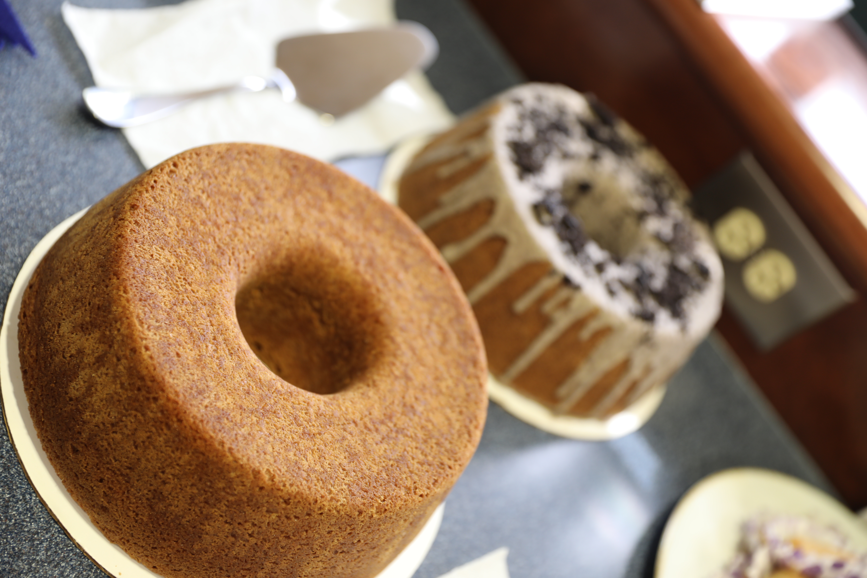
| the cake server overall length (centimeters) | 24.4 |
| length (the yellow cake board at (507, 392)) (centimeters) | 26.4 |
| the cake server handle length (centimeters) | 12.9 |
| the yellow cake board at (507, 392) depth value (centimeters) | 69.2 |
